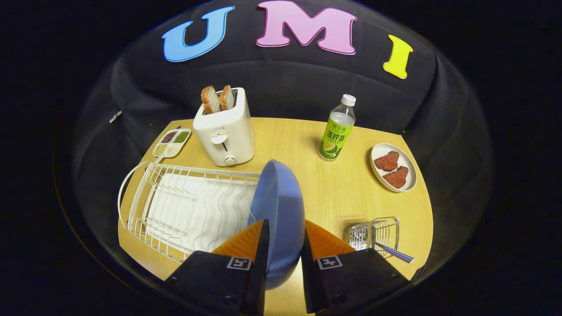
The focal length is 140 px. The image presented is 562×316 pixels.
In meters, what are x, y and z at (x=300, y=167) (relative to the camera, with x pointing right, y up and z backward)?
(0.042, -0.012, -0.385)

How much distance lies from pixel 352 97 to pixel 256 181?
311 millimetres

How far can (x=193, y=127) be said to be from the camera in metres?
0.253

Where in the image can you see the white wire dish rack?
(184,206)

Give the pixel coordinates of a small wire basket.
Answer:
(375, 234)

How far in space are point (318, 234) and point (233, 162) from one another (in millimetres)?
297

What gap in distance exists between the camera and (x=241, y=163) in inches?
15.21

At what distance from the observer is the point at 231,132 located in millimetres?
280

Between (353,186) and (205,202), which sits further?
(353,186)

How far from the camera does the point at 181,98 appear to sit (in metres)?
0.451

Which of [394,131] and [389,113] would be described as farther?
[394,131]

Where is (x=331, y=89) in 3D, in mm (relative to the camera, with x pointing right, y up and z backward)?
(180, 331, -463)

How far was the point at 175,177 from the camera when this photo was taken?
331 millimetres

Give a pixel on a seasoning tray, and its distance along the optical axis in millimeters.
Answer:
[172,142], 419 millimeters

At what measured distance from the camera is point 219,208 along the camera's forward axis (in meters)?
0.293

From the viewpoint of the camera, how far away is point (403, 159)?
0.391 meters

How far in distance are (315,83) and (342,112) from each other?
0.275 metres

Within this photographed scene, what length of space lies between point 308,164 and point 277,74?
0.376 meters

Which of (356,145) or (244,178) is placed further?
(356,145)

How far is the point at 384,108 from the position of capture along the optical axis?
51.8 cm

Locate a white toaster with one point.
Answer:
(224, 131)

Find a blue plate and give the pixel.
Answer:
(281, 206)

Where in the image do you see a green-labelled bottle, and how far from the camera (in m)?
(336, 129), 0.299 m
